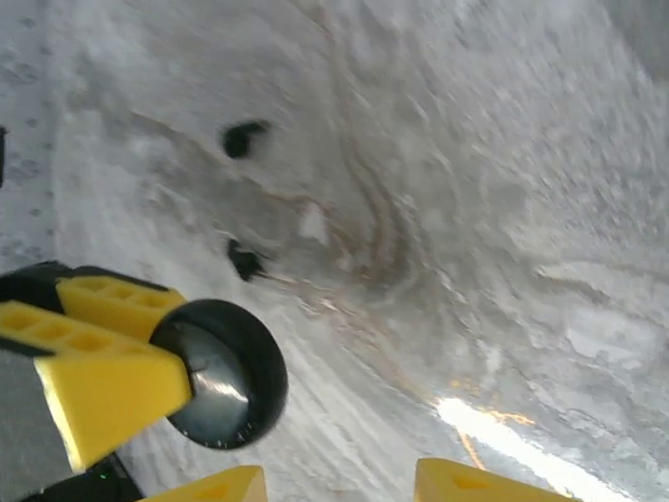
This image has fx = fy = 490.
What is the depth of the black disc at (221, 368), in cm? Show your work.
Actual span: about 4.5 cm
Opposite edges: (206, 301), (239, 446)
Span in pixels = sqrt((239 - 206)^2 + (446 - 301)^2) = 149 px
Depth = focal length * actual span / span in pixels = 490 * 4.5 / 149 = 14.8 cm
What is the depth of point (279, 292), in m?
0.252
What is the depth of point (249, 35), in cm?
24.9
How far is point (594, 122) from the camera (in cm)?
13.0
